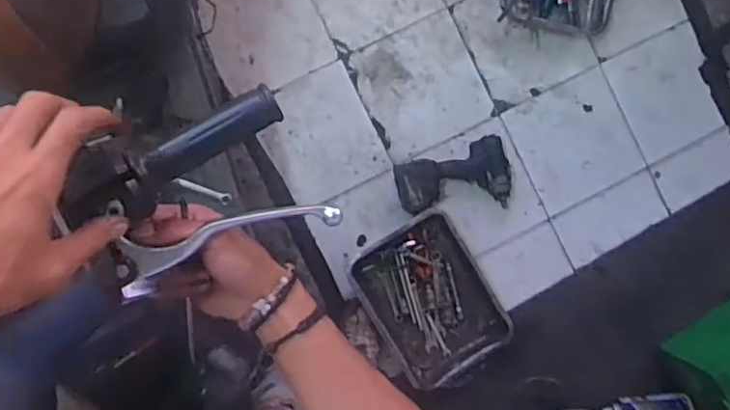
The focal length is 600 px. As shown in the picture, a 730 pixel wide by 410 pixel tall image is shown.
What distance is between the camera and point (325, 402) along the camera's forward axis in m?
0.524

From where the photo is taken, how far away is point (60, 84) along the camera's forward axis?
0.853 meters

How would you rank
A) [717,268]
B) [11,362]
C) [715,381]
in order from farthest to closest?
[717,268], [715,381], [11,362]

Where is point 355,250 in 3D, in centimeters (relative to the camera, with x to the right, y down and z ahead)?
(-2.2, 11.3, 151.0)

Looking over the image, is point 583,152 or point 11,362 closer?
point 11,362

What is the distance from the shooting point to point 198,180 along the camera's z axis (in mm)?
1166

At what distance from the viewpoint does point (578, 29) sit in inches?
60.94

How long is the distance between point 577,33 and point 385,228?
2.362ft

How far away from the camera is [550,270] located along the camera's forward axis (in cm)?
158.7

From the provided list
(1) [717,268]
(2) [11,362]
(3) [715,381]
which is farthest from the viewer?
(1) [717,268]

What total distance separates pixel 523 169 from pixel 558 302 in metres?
0.367

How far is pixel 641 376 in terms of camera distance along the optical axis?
160.0 centimetres

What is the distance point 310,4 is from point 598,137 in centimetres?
82.5

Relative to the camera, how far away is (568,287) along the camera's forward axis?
1601 millimetres

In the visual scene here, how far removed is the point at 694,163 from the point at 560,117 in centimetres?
40.8

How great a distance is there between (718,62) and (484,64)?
67.6 centimetres

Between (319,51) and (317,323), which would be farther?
(319,51)

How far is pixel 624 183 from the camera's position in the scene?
159.6cm

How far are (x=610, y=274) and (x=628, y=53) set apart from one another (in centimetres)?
59.9

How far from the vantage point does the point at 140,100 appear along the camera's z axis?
1.067 m

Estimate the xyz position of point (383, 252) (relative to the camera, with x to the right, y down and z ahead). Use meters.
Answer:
(0.047, 0.117, 1.493)

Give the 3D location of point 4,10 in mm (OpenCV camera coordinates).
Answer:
(-439, -238, 732)

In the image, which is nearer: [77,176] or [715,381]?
[77,176]
